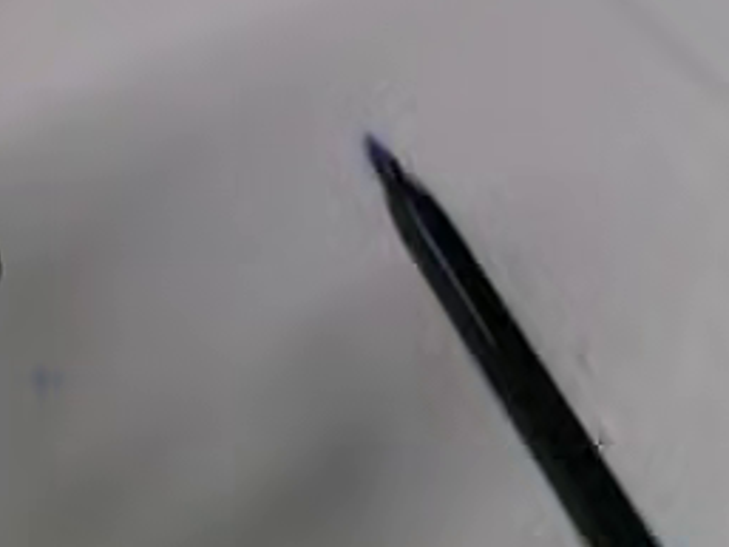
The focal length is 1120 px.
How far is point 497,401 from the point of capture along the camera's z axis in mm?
247

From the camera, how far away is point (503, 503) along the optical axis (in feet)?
0.76

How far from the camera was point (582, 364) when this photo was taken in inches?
10.28

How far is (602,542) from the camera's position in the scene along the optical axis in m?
0.23

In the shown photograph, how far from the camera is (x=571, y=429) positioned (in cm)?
24.5

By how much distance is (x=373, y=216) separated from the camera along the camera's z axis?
26.1 centimetres

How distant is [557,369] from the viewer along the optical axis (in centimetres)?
25.7
